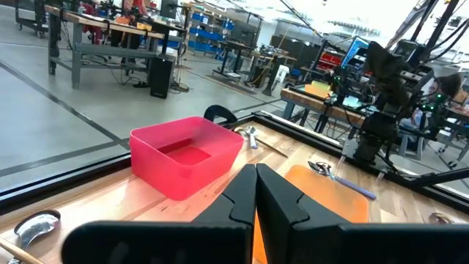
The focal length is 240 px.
> I'm wondering whether the pink bin seen at column 185, row 149 is less wide than 8 centimeters. True or false?
False
> What's the distance to the pink bin seen at column 185, row 149 from the camera position? Roughly is fine.
About 49 centimeters.
> Depth of the shiny metal spoon seen at column 41, row 222 from the viewer? Roughly is fine.
About 25 centimeters.
